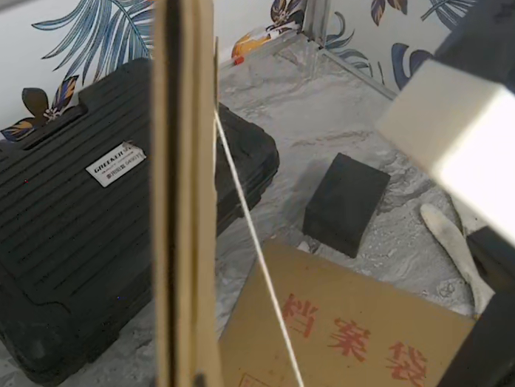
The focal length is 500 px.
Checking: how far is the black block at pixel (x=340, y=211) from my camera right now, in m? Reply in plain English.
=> The black block at pixel (x=340, y=211) has a depth from the camera of 0.585 m.
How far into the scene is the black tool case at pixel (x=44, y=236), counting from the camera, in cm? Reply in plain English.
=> Relative to the camera, the black tool case at pixel (x=44, y=236) sits at a depth of 52.7 cm.
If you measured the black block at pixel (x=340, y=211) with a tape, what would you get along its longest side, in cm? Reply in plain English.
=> Along its longest axis, the black block at pixel (x=340, y=211) measures 11.1 cm.
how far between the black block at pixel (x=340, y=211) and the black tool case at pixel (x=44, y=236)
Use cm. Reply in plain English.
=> As the crow flies, the black block at pixel (x=340, y=211) to the black tool case at pixel (x=44, y=236) is 33.7 cm.
